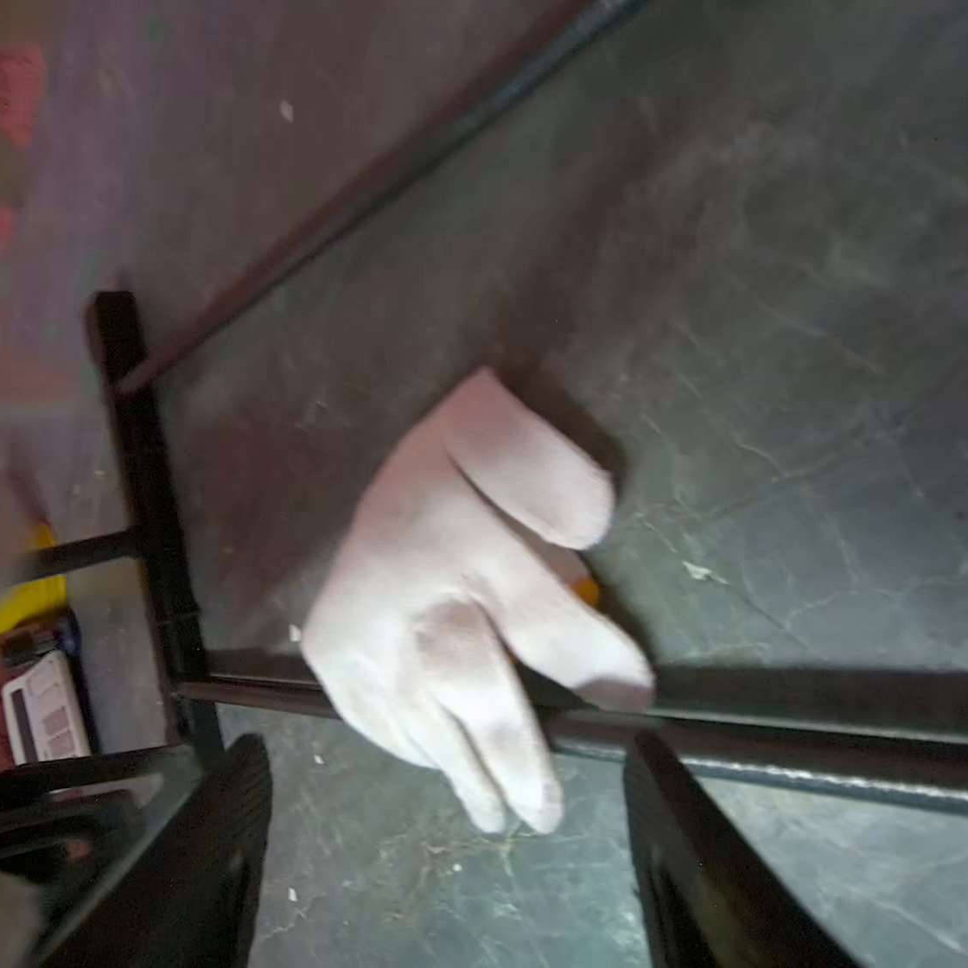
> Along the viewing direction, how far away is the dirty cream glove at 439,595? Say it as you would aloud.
twenty centimetres
